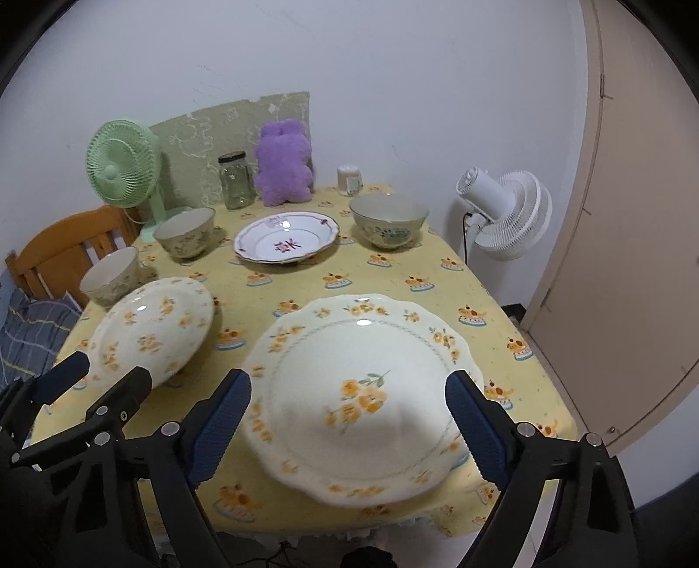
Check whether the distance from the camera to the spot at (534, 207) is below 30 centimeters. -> No.
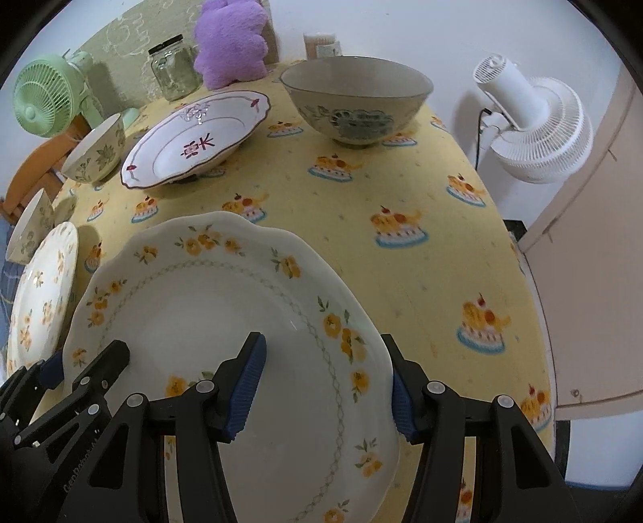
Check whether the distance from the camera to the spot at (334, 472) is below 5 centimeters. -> No.
